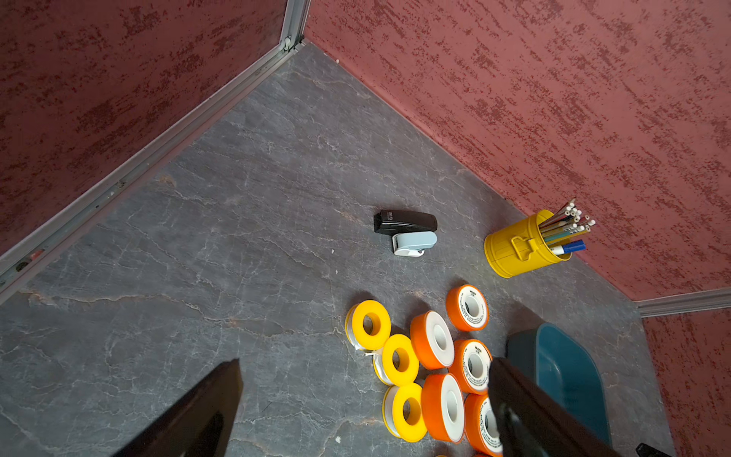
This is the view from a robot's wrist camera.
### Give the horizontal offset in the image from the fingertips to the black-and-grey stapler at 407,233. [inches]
right by 3

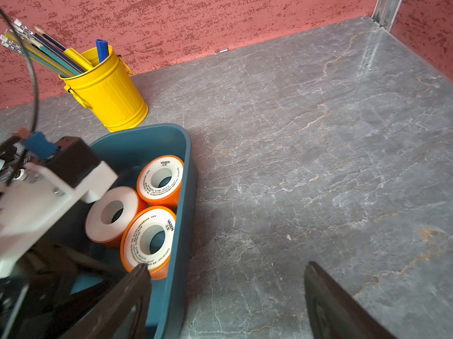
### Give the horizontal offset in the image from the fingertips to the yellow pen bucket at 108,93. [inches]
left by 8

